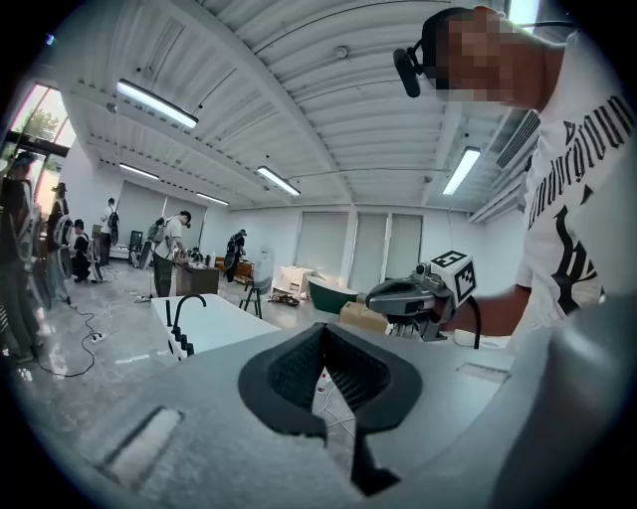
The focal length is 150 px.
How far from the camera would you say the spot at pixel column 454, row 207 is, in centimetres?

272.9cm

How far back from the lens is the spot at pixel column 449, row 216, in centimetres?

294.9cm

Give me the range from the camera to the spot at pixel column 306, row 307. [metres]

3.501m

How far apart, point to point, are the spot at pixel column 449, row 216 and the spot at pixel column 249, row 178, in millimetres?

4889mm

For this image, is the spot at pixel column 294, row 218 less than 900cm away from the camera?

Yes

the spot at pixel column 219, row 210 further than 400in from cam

No

